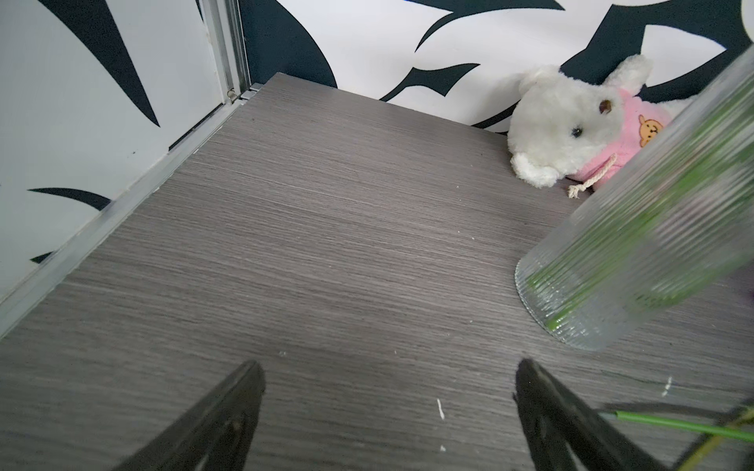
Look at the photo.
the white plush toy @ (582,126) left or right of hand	right
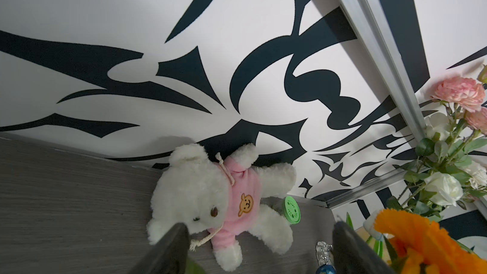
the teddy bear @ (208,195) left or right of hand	left
